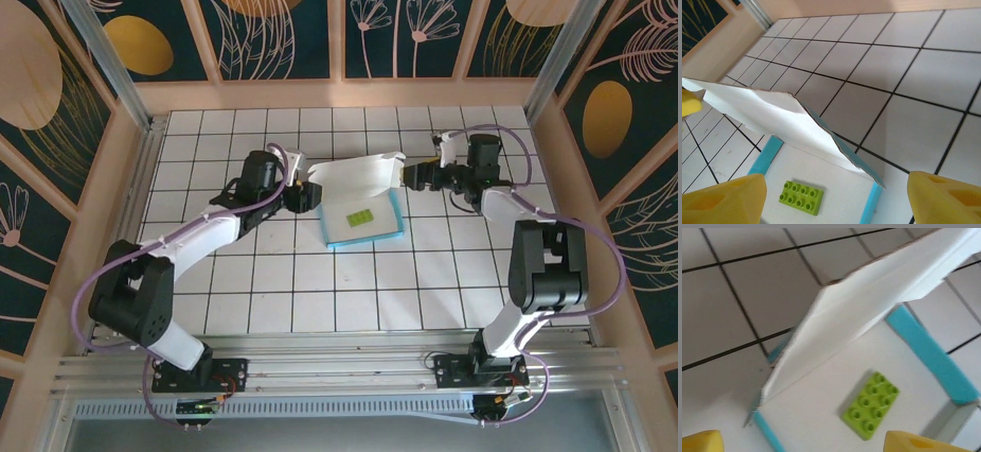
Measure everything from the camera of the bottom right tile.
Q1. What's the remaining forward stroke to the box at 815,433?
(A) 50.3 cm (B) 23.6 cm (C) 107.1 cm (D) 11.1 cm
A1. D

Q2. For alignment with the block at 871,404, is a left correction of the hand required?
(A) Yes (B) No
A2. B

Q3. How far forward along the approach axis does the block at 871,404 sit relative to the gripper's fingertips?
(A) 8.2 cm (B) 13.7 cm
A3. B

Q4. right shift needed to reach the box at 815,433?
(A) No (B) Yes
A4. B

